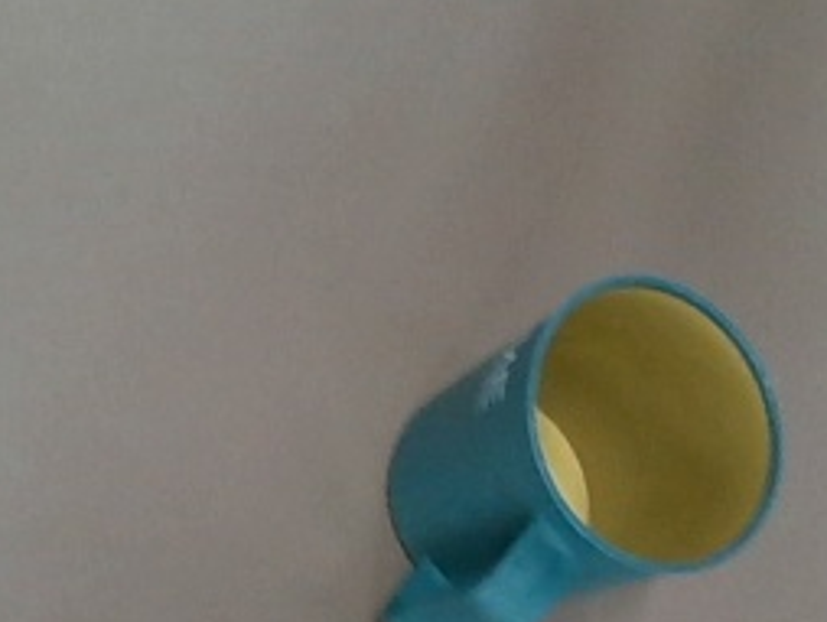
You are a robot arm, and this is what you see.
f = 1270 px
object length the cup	12.0 centimeters.
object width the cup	6.9 centimeters.
